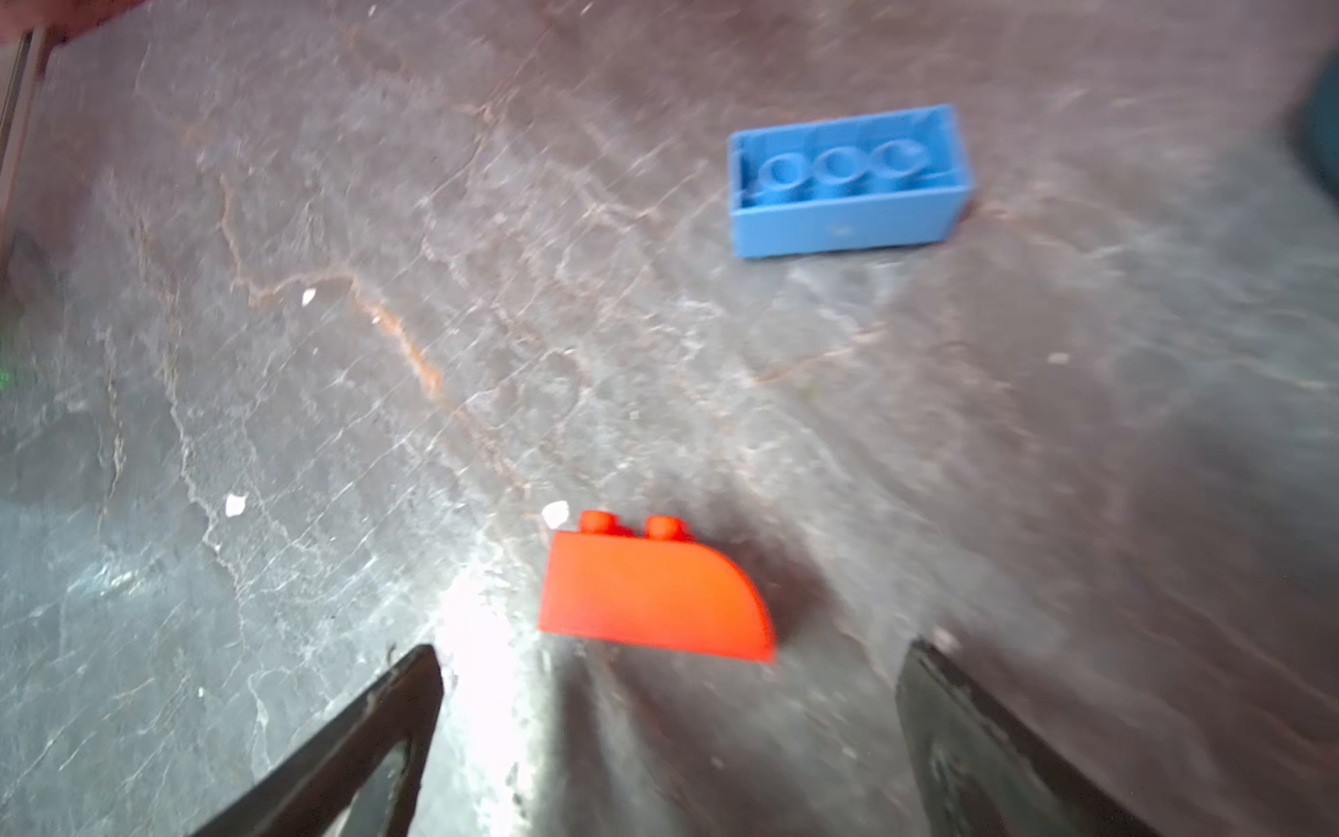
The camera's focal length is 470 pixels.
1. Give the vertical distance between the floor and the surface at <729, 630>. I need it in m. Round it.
0.03 metres
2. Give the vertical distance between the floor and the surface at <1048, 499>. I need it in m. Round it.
0.00 metres
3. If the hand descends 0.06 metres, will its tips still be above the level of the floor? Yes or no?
no
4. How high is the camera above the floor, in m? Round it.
0.13 metres
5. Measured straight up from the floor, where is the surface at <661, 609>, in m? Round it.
0.03 metres
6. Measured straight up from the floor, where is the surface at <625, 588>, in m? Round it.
0.03 metres
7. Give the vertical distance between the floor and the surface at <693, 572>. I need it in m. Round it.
0.03 metres
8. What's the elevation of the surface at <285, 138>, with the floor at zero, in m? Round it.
0.00 metres
